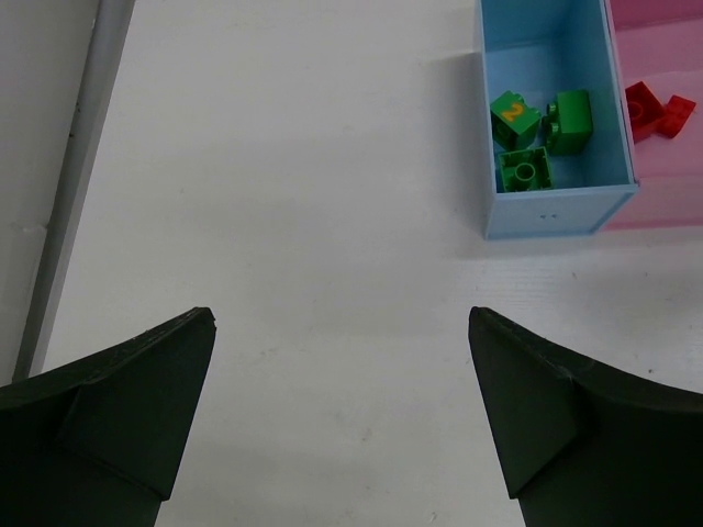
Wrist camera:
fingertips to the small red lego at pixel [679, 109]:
29.7 cm
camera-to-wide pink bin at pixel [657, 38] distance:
31.8 cm
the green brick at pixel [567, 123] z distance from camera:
28.4 cm
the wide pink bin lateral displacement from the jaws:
23.3 cm to the right
